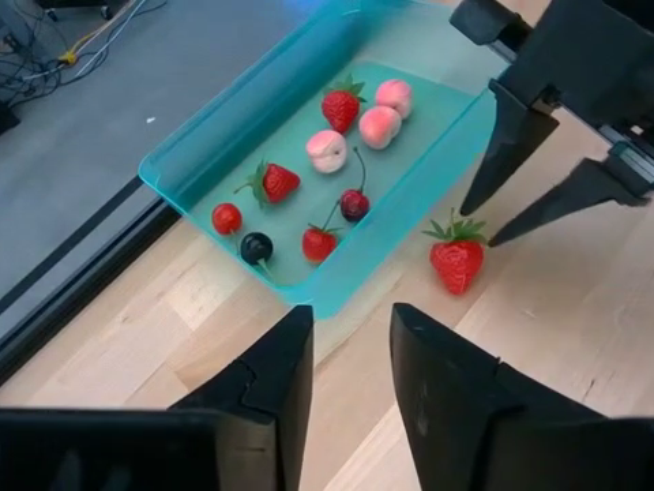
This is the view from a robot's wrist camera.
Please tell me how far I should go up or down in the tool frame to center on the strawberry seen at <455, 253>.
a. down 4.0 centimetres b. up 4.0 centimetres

a

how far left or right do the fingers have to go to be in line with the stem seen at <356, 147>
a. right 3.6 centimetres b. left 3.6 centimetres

a

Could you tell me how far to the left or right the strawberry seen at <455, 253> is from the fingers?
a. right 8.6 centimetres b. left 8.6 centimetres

a

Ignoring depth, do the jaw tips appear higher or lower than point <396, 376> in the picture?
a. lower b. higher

b

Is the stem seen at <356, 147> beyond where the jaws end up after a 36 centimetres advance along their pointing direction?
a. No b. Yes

a

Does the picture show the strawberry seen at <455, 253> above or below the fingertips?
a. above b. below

a

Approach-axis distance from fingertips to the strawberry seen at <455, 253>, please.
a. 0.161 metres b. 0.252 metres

a

